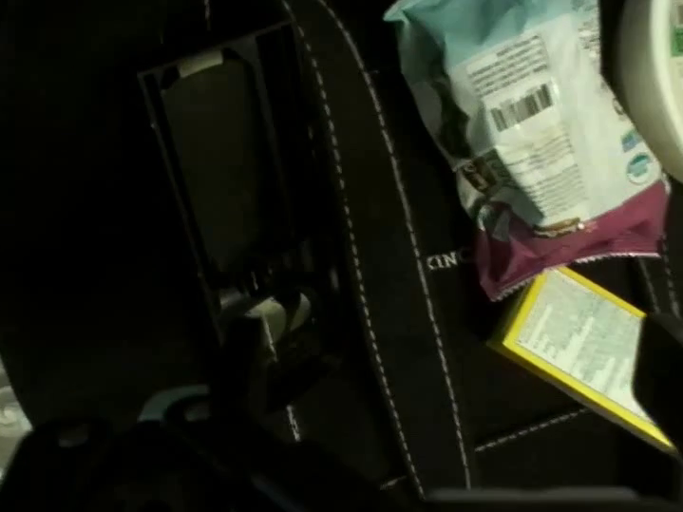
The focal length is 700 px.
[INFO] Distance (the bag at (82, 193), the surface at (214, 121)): 0.05 meters
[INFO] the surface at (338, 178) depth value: 0.25 meters
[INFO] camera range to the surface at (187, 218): 0.25 meters
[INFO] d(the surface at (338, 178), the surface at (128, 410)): 0.13 meters
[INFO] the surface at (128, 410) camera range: 0.28 meters
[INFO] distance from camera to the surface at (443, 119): 0.29 meters
